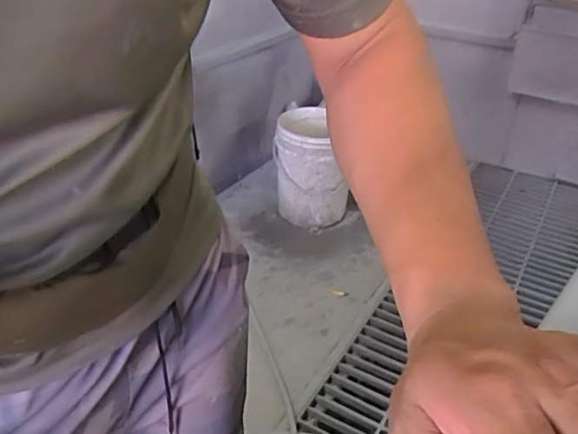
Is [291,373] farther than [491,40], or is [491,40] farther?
[491,40]

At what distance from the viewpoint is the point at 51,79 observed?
0.251m

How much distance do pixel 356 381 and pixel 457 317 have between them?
124.1 cm

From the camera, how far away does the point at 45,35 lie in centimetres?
23.7

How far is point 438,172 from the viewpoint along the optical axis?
12.67 inches

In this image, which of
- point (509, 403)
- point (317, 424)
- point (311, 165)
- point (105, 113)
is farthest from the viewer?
point (311, 165)

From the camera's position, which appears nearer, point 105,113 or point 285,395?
point 105,113

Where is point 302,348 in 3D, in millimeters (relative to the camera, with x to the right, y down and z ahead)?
(36, 356, 1506)

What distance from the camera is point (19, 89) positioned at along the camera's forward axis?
247 millimetres

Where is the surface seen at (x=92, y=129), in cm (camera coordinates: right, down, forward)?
(-10.8, -4.8, 30.5)

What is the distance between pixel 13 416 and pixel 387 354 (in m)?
1.182

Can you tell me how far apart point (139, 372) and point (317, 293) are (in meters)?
1.207

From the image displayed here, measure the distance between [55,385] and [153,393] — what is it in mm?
107

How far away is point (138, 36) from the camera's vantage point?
0.266 m

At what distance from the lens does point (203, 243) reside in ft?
1.771

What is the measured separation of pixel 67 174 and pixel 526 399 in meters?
0.266

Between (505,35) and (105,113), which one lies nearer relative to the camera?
(105,113)

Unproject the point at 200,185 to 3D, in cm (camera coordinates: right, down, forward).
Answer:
(-8.7, -3.1, 54.4)

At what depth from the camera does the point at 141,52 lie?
0.907ft

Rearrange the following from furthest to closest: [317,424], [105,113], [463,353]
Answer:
[317,424], [105,113], [463,353]

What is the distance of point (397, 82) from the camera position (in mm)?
354

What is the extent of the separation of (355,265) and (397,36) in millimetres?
1458

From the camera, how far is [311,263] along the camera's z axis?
180.4 centimetres
